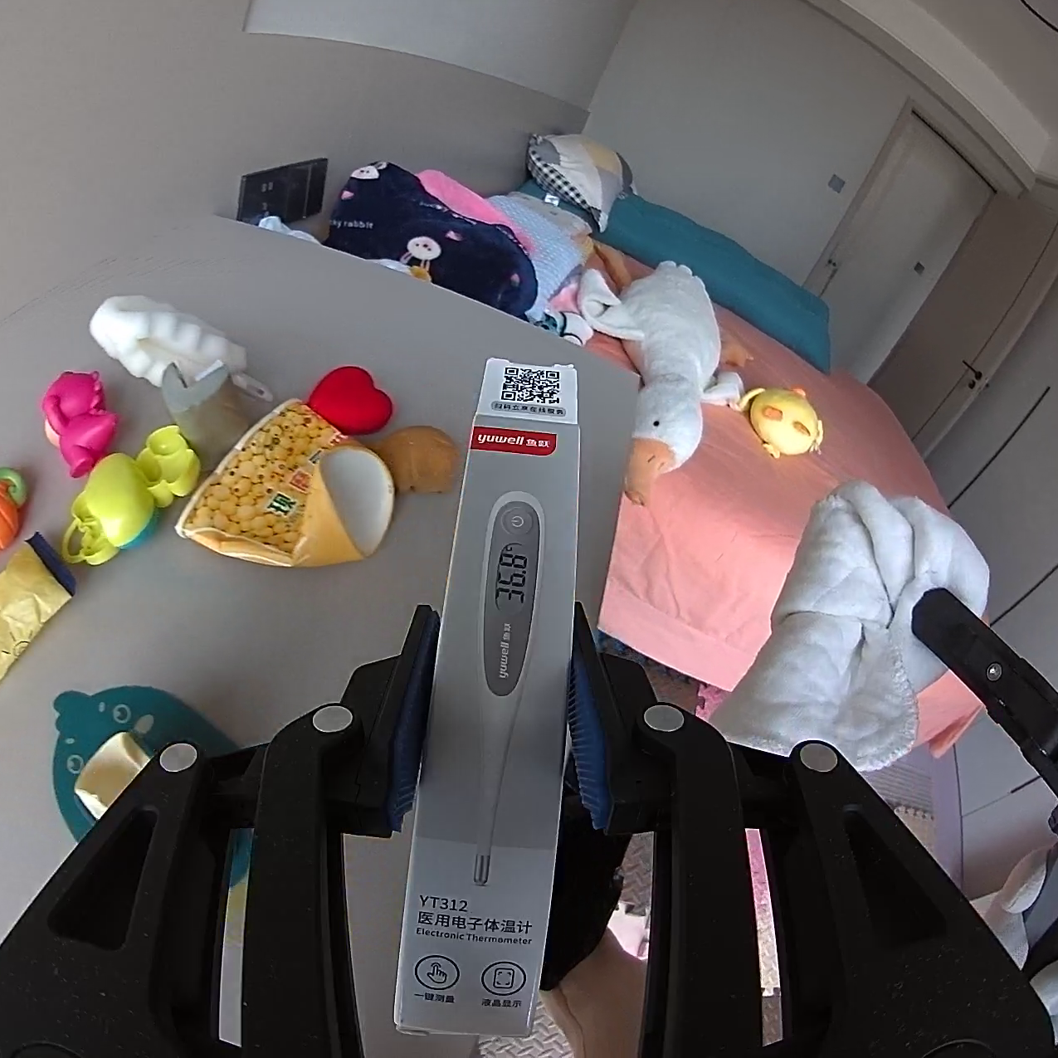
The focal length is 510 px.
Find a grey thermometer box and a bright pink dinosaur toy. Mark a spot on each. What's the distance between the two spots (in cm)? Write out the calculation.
Grey thermometer box: pixel (491, 775), depth ~ 8.5 cm
Bright pink dinosaur toy: pixel (81, 426), depth ~ 18.5 cm
Offset across the image ~ 22.2 cm
Depth offset = 18.5 - 8.5 = 10.0 cm
Straight-line distance = sqrt(offset across the image**2 + depth offset**2) = sqrt(22.2**2 + 10.0**2) = 24.3 cm
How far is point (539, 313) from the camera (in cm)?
85.4
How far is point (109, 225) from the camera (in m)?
0.307
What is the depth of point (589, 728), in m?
0.082
